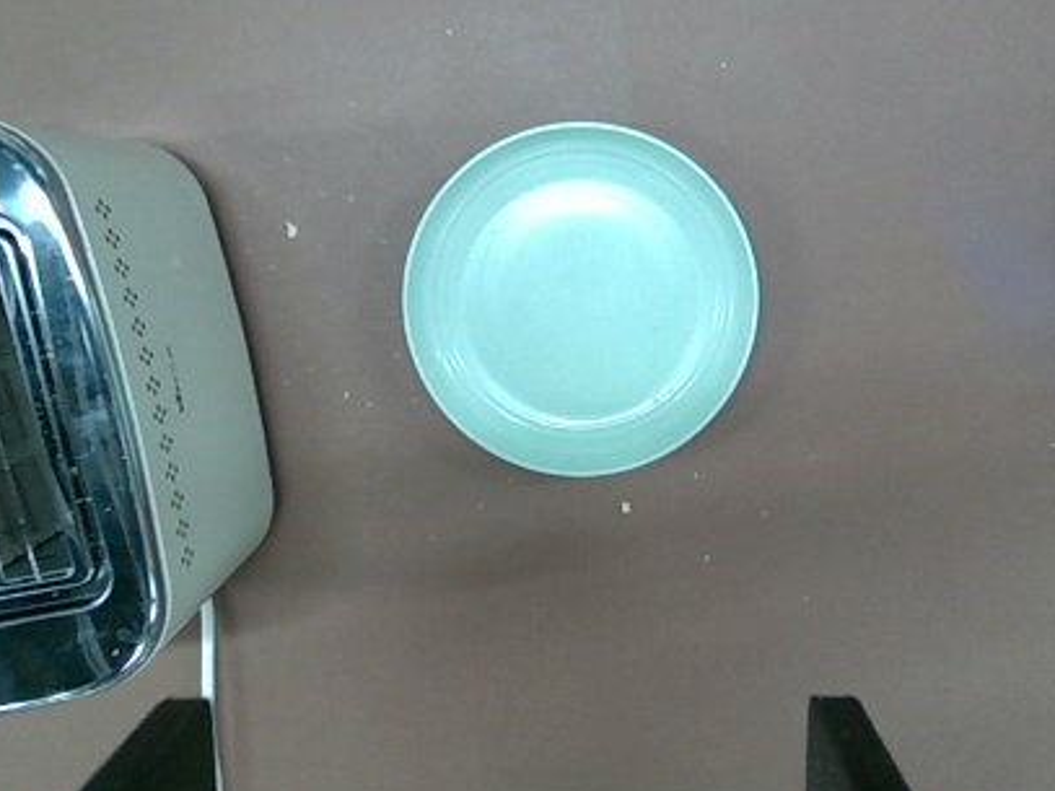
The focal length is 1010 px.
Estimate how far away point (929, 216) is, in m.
0.582
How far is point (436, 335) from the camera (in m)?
0.574
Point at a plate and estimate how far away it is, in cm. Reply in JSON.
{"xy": [579, 273], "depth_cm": 57.8}
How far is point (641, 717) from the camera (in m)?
0.620
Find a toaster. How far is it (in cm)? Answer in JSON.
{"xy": [42, 276], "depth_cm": 40.0}
